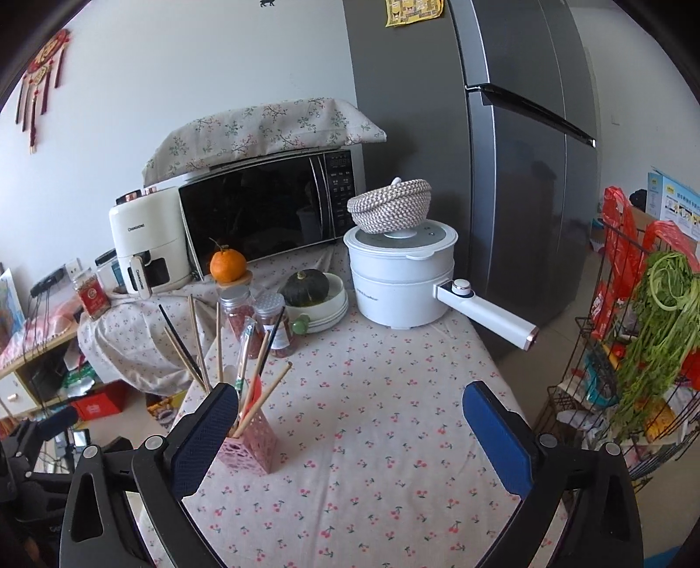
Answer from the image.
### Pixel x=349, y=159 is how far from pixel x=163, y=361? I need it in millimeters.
Approx. 773 mm.

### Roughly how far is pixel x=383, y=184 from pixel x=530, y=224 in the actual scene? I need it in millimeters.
Approx. 511 mm.

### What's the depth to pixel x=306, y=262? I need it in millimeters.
Approx. 764 mm.

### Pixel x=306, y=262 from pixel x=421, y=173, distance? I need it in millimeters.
Approx. 417 mm.

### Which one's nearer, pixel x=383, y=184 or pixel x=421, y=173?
Pixel x=421, y=173.

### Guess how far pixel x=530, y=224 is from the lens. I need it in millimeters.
Approx. 578 mm.

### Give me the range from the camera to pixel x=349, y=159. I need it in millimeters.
Approx. 631 mm.

